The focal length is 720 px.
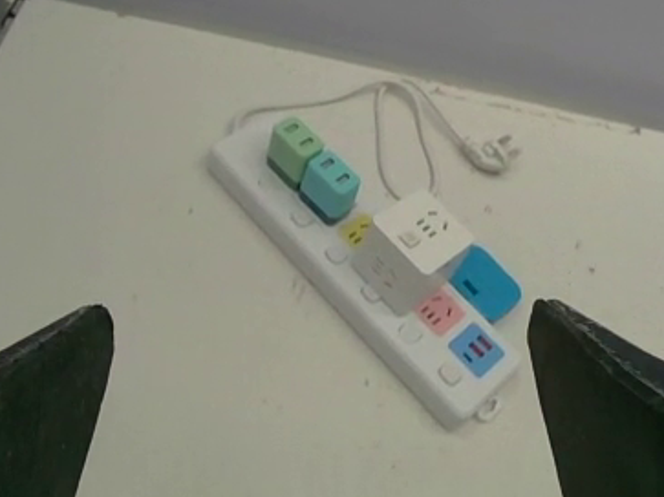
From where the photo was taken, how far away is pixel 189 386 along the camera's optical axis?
512 millimetres

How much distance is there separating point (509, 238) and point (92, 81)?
40.6 cm

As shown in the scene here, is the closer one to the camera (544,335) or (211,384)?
(544,335)

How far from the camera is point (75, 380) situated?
132 millimetres

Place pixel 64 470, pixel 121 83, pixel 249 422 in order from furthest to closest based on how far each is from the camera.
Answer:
pixel 121 83, pixel 249 422, pixel 64 470

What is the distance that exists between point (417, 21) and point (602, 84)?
0.228 meters

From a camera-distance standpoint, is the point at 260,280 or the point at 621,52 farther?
the point at 621,52

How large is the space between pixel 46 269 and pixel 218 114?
212 millimetres

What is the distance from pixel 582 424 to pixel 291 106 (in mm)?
594

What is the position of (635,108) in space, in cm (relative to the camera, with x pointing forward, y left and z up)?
(80.7, -35.5, 16.3)

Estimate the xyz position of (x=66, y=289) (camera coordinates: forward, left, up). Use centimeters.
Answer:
(53.3, 19.4, -2.9)

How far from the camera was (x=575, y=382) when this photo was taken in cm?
11.9

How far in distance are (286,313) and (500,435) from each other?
0.608ft

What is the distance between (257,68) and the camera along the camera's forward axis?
0.700 metres

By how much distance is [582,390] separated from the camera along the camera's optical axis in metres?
0.115

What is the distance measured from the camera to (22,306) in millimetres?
519

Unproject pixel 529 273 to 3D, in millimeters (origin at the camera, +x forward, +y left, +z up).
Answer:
(629, -175, -21)

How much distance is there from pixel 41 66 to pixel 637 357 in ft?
2.122

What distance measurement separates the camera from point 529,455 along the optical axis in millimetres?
535

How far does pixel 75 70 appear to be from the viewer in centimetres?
65.1

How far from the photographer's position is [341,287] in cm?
54.9

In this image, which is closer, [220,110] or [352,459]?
[352,459]

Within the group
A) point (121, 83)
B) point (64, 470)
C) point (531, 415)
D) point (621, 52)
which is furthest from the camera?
point (621, 52)
